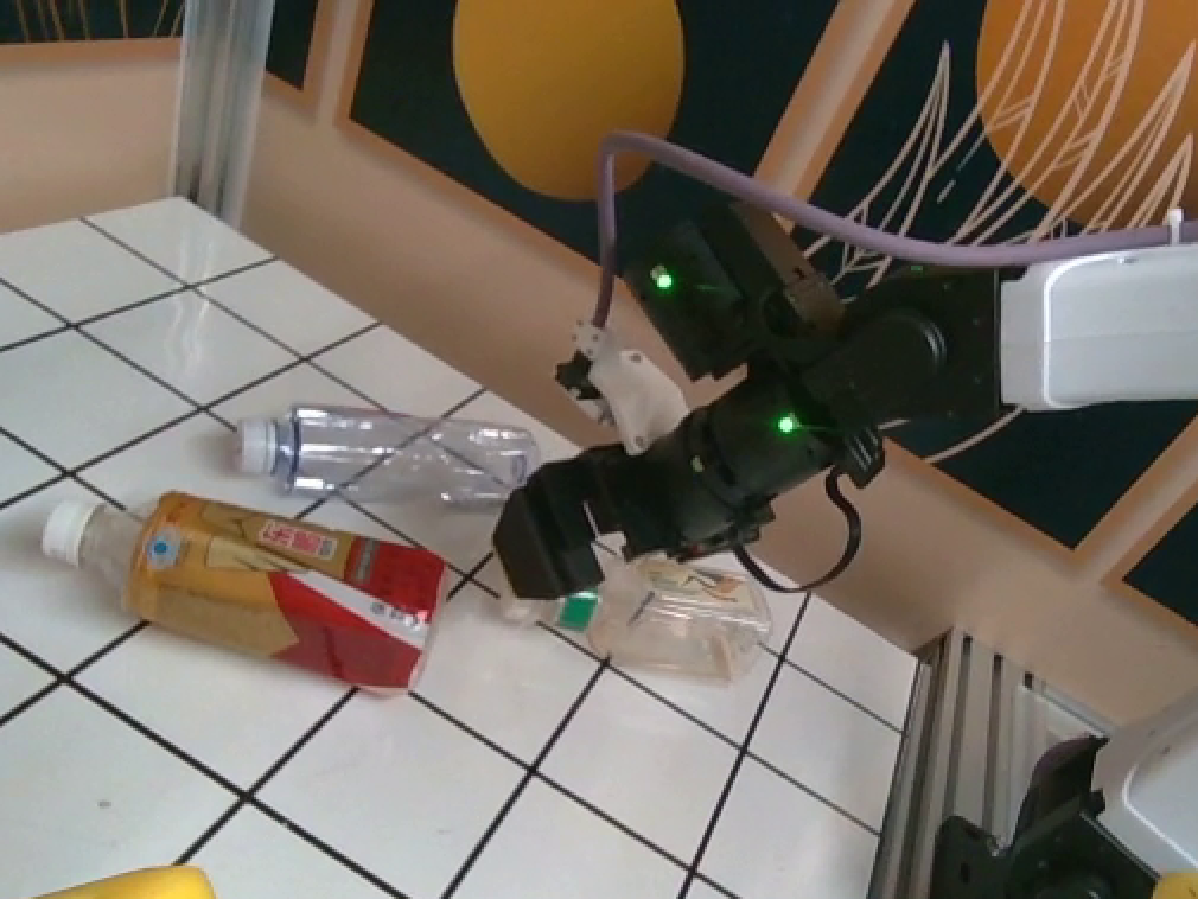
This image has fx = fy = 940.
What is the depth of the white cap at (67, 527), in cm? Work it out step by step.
Physical span ≈ 2.9 cm
Edge pixels: (56, 559), (76, 501)
Span in the image = sqrt((76 - 56)^2 + (559 - 501)^2) = 61 px
Distance = focal length * physical span / span in the image = 940 * 2.9 / 61 = 44.7 cm
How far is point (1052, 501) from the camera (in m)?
0.703
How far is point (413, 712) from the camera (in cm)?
49.2
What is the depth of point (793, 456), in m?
0.415
